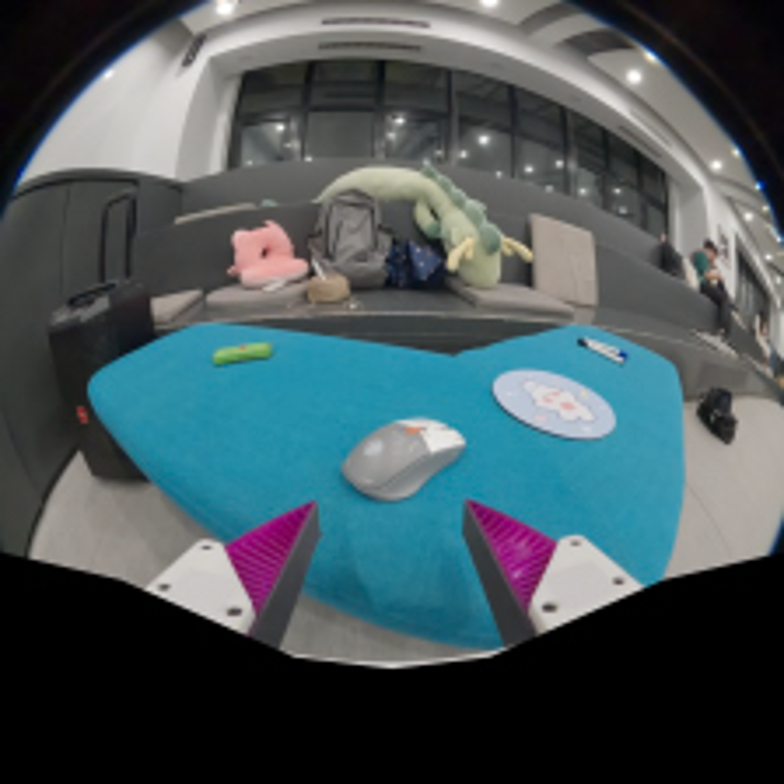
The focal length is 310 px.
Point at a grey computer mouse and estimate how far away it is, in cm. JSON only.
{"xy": [397, 460], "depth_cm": 25.2}
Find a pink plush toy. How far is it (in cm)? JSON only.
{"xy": [264, 257], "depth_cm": 115.7}
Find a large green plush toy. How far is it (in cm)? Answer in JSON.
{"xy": [474, 246], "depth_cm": 105.5}
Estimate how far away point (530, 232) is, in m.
1.333
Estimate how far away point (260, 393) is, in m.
0.408
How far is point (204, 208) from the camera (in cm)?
143.8
